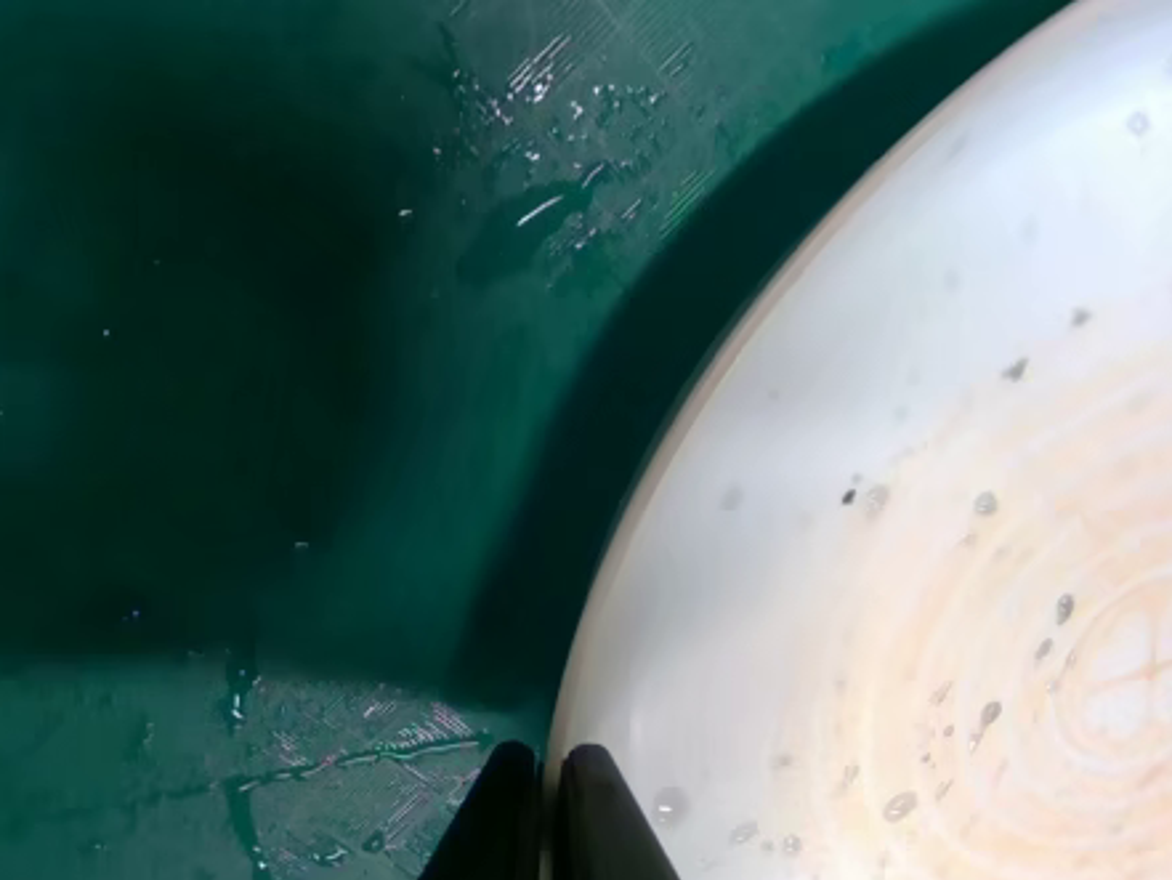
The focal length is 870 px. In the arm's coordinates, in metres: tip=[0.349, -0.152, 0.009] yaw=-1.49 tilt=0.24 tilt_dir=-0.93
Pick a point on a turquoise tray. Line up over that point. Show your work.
Turquoise tray: at (94, 400)
Spot straight below the gripper: (520, 718)
Gap right in the picture ~ -0.044 m
Gap up in the picture ~ 0.042 m
Picture right, in the arm's axes = (cos(yaw), sin(yaw)) = (cos(-1.49), sin(-1.49)) = (0.081, -0.997)
Picture up, in the arm's axes = (-sin(yaw), cos(yaw)) = (0.997, 0.081)
Move = gap right * picture right + gap up * picture up = -0.044 * (0.081, -0.997) + 0.042 * (0.997, 0.081) = (0.038, 0.047) m
New position = tip + move = (0.349, -0.152) + (0.038, 0.047) = (0.387, -0.105) m
Distance to move = sqrt(0.038**2 + 0.047**2) = 0.060 m
Lined up before moving (within 0.02 m)? 0.060 >= 0.02, so no
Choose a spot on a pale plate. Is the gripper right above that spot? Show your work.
Pale plate: at (971, 533)
Spot straight below the gripper: (520, 718)
Gap right in the picture ~ 0.057 m
Gap up in the picture ~ 0.021 m
Picture right, in the arm's axes = (cos(yaw), sin(yaw)) = (cos(-1.49), sin(-1.49)) = (0.081, -0.997)
Picture up, in the arm's axes = (-sin(yaw), cos(yaw)) = (0.997, 0.081)
Move = gap right * picture right + gap up * picture up = 0.057 * (0.081, -0.997) + 0.021 * (0.997, 0.081) = (0.026, -0.055) m
New position = tip + move = (0.349, -0.152) + (0.026, -0.055) = (0.375, -0.207) m
Distance to move = sqrt(0.026**2 + (-0.055)**2) = 0.061 m
Lined up (within 0.02 m)? 0.061 >= 0.02, so no
